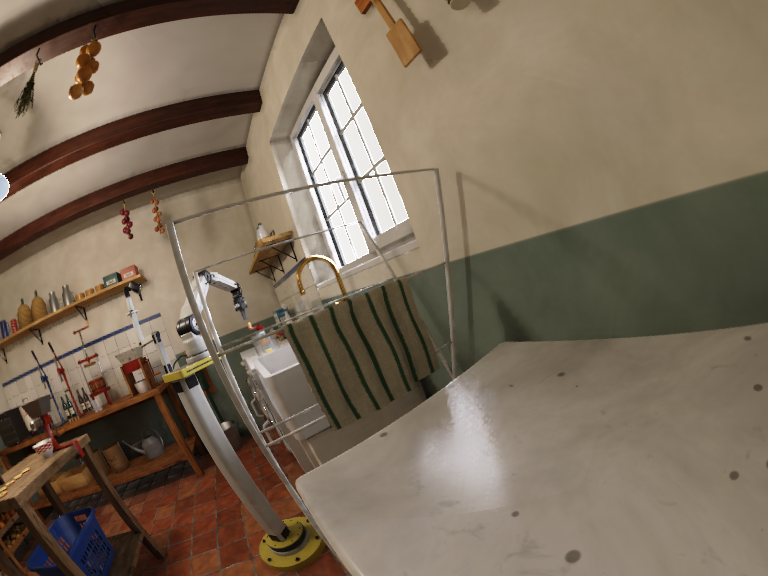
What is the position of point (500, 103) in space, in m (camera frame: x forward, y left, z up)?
(0.521, -0.256, 0.405)

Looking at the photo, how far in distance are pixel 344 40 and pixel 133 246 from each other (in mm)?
2859

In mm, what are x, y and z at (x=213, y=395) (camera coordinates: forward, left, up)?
(2493, 1731, -1091)

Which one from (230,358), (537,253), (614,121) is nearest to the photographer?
(614,121)

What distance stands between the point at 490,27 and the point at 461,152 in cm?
33.1

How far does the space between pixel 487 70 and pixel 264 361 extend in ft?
4.919

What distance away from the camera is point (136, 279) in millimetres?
2071

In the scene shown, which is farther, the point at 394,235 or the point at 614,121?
the point at 394,235

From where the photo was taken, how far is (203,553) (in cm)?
92.4

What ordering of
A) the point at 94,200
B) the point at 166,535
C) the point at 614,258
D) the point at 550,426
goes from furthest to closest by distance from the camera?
the point at 94,200 > the point at 166,535 > the point at 614,258 > the point at 550,426

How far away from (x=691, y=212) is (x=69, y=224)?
391.8 cm

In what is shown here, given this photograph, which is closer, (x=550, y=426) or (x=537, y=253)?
(x=550, y=426)

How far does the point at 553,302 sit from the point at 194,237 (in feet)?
10.339

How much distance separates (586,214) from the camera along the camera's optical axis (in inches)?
18.42

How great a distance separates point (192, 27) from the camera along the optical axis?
855mm

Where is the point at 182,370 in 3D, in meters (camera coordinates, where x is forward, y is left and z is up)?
(0.861, 0.731, -0.299)

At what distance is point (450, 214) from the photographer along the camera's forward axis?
2.516 feet

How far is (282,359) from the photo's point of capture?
1438 millimetres

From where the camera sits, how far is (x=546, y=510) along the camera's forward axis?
0.177m

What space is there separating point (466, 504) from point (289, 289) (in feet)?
7.827

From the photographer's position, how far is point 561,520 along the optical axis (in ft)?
0.520

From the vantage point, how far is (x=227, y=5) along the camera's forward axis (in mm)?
759

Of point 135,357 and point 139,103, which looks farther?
point 135,357
